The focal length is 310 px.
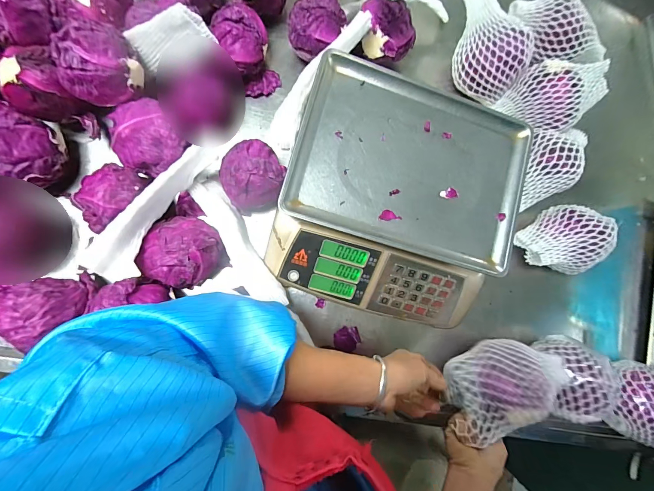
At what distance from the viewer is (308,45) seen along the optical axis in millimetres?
492

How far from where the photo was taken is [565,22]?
1.649ft

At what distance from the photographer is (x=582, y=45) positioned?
0.517 meters

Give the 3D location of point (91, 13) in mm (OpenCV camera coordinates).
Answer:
(-319, -313, 422)

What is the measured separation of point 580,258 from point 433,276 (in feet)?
0.822

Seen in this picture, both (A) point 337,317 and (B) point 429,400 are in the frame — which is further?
(A) point 337,317

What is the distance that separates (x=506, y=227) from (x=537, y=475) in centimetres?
63.1

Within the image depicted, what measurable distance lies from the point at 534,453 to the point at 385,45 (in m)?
0.894

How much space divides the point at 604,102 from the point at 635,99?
50 millimetres

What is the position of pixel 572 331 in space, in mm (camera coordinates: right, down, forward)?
(469, 164, 595)

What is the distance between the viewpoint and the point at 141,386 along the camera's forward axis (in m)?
0.150

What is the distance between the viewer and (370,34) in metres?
0.492

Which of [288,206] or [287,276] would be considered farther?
[287,276]

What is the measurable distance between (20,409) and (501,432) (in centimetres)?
52.5

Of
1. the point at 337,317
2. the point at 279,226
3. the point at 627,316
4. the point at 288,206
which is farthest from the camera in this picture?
the point at 627,316

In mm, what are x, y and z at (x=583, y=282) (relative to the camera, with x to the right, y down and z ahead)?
(533, 77, 648)

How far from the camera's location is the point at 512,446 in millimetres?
755

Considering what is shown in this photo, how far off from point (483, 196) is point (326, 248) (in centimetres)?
24.7

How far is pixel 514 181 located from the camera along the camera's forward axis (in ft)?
1.525

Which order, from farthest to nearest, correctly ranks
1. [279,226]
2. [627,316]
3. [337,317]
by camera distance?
[627,316] > [337,317] > [279,226]

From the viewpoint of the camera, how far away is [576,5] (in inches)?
19.71

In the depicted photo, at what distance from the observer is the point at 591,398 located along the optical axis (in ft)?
1.486

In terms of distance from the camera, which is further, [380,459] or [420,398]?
[380,459]
